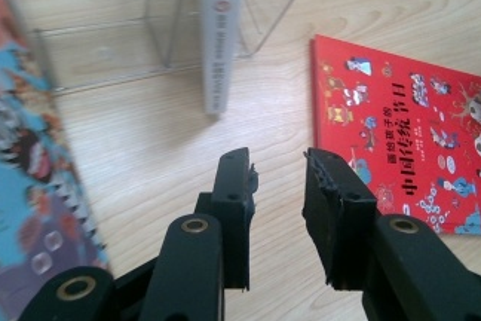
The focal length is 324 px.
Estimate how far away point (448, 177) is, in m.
0.308
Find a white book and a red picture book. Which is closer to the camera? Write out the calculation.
White book: pixel (219, 53), depth ~ 16.8 cm
Red picture book: pixel (413, 142), depth ~ 30.2 cm
Depths: 16.8 < 30.2
Closer: white book
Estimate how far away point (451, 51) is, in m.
0.371
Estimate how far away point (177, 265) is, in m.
0.061
